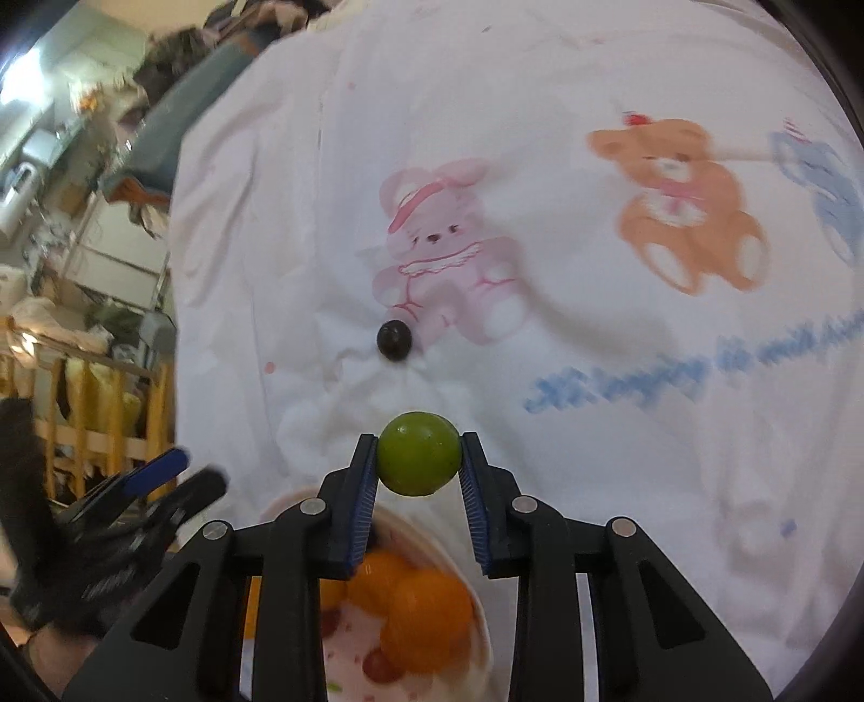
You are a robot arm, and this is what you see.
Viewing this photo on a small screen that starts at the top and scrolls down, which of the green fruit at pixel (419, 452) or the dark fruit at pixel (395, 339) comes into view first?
The dark fruit

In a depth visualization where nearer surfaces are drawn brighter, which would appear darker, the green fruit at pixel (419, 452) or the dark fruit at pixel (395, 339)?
The dark fruit

